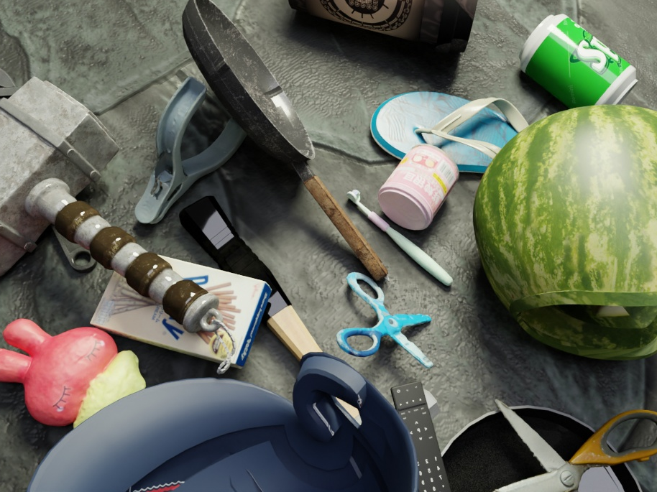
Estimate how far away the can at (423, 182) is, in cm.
73.9
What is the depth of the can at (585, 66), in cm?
85.9
